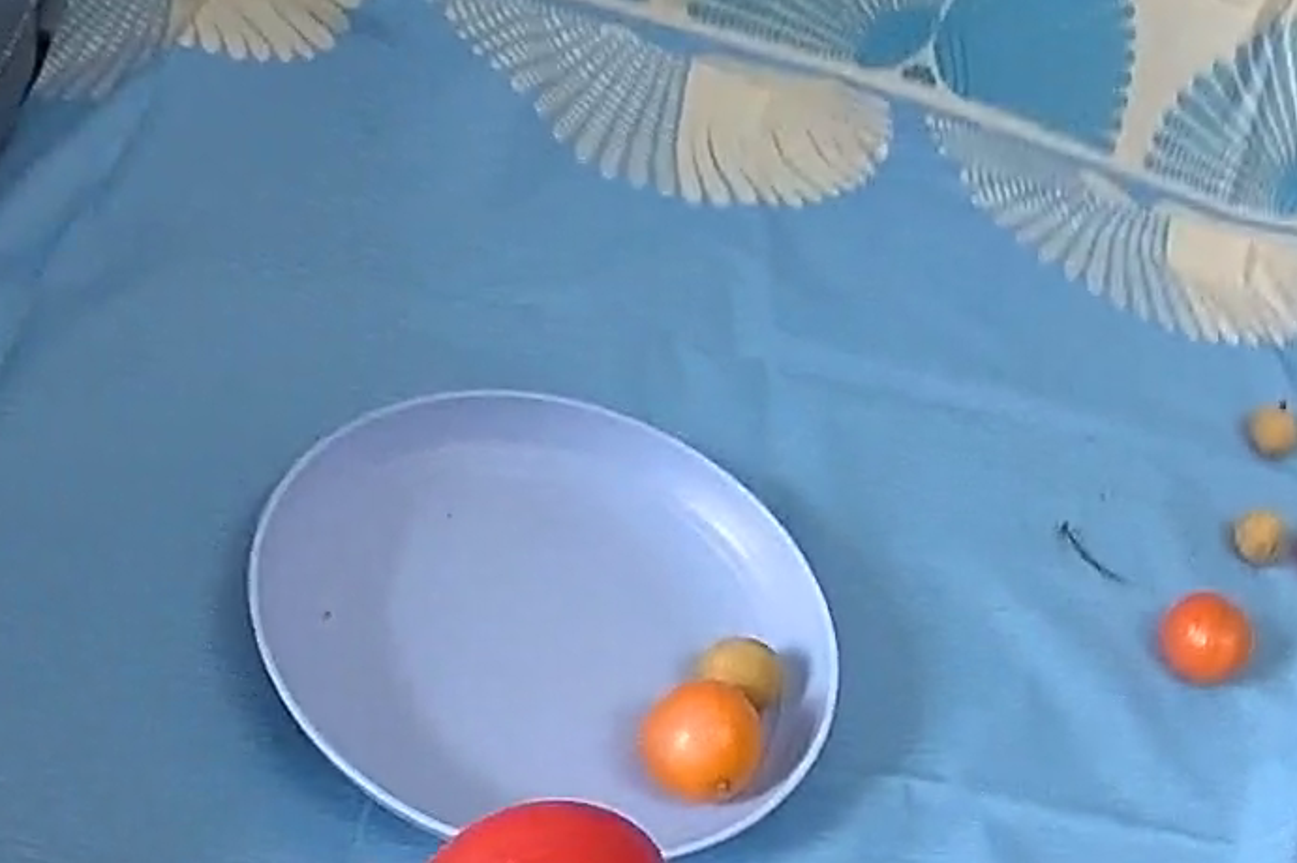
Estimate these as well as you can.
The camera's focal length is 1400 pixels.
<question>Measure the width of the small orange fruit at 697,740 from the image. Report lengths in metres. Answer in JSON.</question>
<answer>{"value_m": 0.037}</answer>
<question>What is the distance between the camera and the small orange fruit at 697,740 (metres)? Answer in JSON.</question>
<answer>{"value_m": 0.413}</answer>
